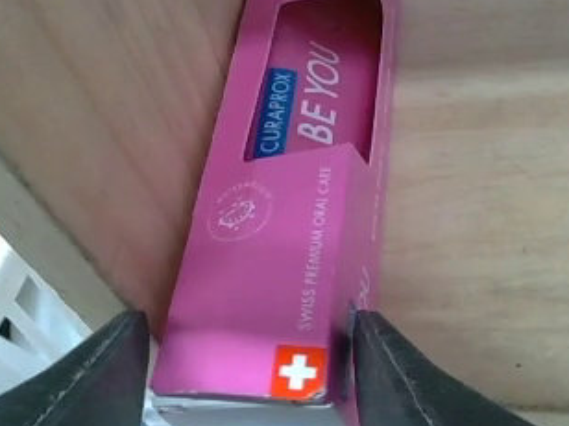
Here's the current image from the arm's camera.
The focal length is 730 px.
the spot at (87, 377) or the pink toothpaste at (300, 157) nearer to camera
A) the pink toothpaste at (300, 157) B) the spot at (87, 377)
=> B)
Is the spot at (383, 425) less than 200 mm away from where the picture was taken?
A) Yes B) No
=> A)
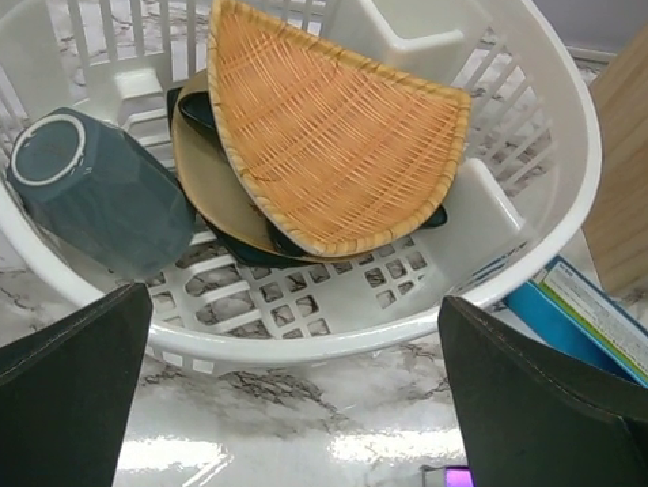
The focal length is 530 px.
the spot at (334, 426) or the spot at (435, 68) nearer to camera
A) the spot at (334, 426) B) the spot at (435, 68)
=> A)
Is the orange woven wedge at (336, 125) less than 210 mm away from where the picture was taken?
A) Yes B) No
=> B)
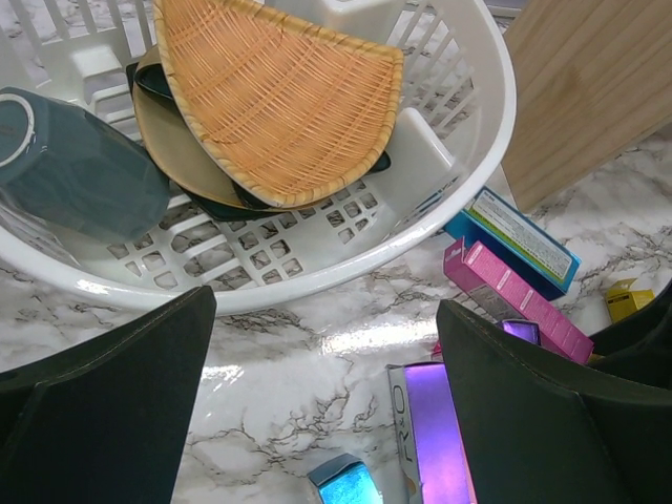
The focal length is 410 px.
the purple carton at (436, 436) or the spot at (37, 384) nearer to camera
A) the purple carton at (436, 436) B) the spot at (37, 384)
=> B)
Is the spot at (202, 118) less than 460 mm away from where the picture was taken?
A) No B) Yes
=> B)
